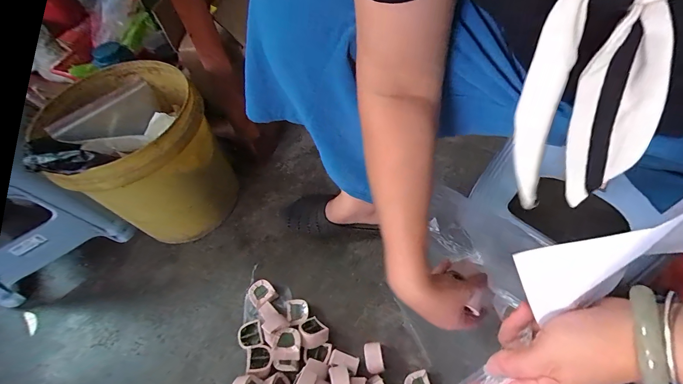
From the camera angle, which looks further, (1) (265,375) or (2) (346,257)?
(2) (346,257)

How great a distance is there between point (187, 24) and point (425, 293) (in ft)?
1.86

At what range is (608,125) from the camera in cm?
17.9

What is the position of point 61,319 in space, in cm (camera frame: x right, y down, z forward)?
(-56.8, 25.9, 65.6)

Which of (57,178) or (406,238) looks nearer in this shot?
(406,238)

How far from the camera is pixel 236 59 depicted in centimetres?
66.6

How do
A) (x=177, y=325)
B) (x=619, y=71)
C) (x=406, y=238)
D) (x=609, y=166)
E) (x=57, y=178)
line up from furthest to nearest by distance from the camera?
(x=177, y=325), (x=57, y=178), (x=406, y=238), (x=609, y=166), (x=619, y=71)

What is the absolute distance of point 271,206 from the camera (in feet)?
2.45

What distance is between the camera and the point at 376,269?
668 mm

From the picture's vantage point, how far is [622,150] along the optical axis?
0.598 feet

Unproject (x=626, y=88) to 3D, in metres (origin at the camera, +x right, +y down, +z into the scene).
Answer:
(0.143, -0.052, 0.162)

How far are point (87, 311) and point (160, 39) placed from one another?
0.76m

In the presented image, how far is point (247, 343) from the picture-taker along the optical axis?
57.6 cm

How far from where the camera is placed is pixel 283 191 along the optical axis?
779 mm

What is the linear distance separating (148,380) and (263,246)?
0.995 ft

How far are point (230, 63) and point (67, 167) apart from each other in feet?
1.10

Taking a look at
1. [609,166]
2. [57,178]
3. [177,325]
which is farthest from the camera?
[177,325]

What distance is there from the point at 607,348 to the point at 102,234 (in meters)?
0.84

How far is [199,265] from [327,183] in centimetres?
34.7

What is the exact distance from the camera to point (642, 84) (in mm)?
153

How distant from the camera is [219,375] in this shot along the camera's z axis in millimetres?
574

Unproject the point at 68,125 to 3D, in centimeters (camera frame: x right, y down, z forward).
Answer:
(-48.0, -11.8, 56.9)

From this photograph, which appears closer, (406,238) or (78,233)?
(406,238)
